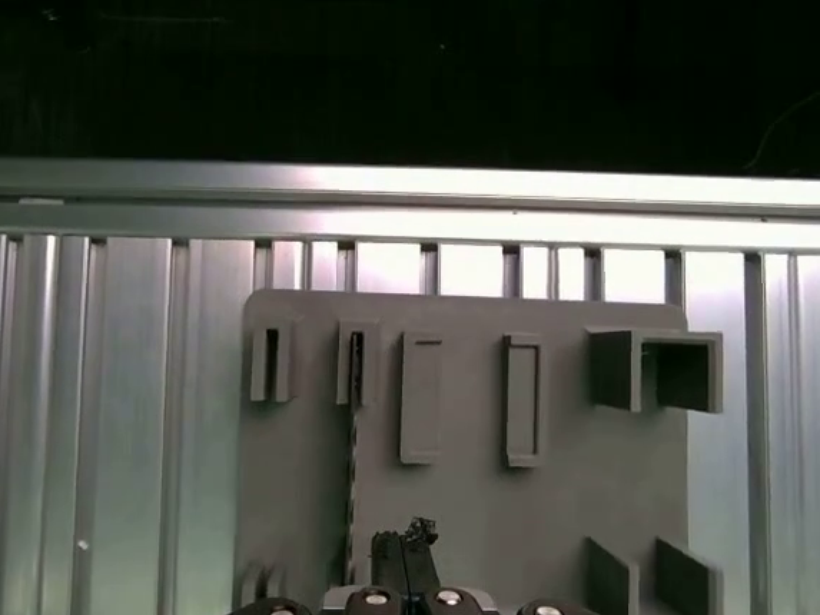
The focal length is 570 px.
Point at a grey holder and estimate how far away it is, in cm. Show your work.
Pixel: (523, 424)
Endpoints: (239, 460), (686, 476)
Span in the image = sqrt((686 - 239)^2 + (476 - 460)^2) = 447 px
Physical span: about 20.8 cm
Depth = focal length * physical span / span in the image = 570 * 20.8 / 447 = 26.5 cm
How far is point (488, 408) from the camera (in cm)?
26.1
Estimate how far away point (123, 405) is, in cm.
26.5
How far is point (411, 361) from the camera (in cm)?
25.2
